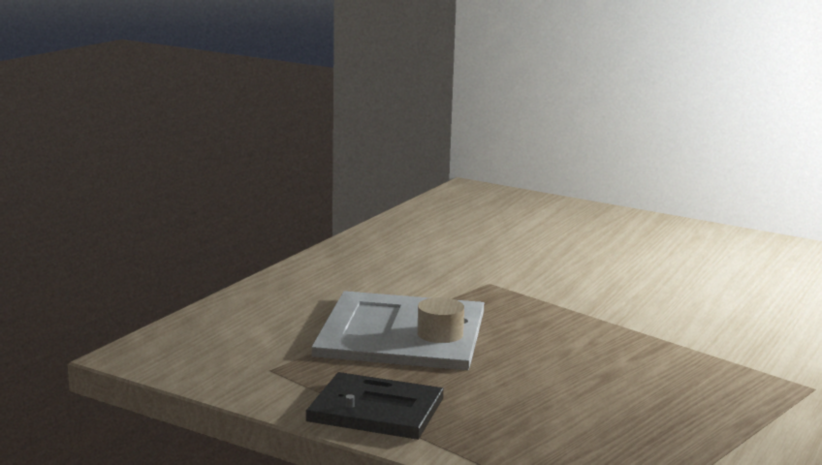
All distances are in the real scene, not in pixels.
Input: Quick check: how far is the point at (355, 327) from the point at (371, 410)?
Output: 0.179 meters.
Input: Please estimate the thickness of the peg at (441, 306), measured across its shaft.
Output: 0.043 meters.
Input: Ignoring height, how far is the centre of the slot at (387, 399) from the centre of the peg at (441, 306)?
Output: 0.147 meters.
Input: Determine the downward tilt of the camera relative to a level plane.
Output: 18 deg.
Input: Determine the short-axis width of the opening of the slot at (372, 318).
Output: 0.042 meters.
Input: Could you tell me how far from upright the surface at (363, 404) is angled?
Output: 83 deg.
